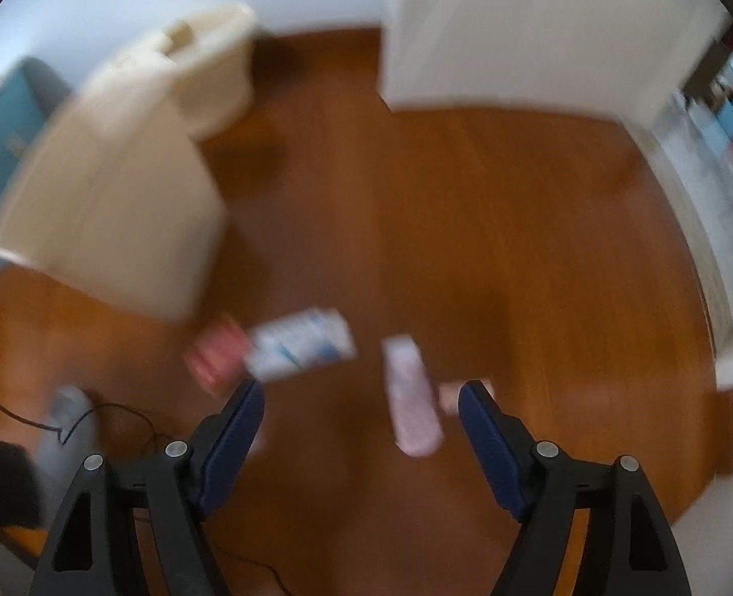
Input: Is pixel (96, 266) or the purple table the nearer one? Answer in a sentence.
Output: No purple table in view, so I can't say.
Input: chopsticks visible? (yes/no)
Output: no
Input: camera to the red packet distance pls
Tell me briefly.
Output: Looks like 373 millimeters.
